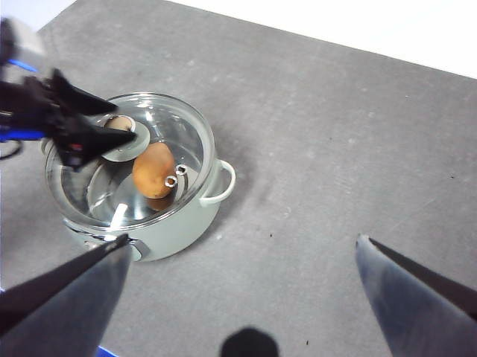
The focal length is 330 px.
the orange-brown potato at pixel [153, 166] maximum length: 3.4 inches
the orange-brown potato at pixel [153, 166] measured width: 2.4 inches
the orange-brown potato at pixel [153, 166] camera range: 20.0 inches
